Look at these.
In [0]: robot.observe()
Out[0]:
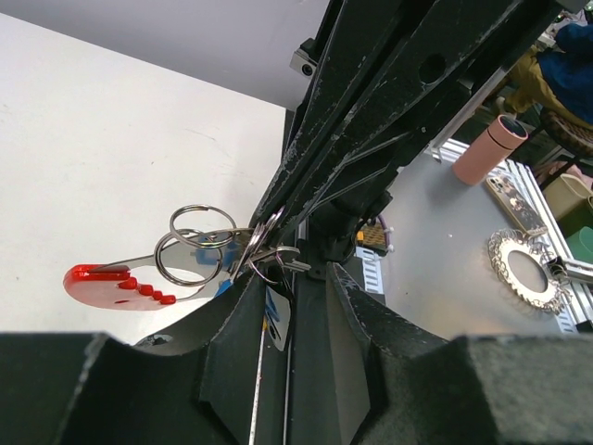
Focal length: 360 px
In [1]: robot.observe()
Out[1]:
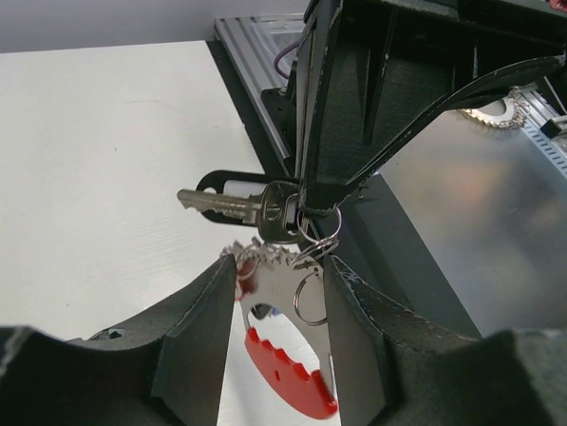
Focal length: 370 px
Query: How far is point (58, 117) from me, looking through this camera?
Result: Roughly 50.3cm
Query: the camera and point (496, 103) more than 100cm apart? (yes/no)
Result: No
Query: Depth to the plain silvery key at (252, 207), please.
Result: Roughly 14.5cm
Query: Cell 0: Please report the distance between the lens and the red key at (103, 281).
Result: Roughly 14.5cm
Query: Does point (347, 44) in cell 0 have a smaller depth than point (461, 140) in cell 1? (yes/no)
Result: Yes
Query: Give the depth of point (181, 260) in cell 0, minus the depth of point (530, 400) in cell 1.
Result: 9.9cm
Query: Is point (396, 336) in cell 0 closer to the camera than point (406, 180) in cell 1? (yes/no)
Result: Yes
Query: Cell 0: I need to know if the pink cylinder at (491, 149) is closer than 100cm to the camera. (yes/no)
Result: Yes
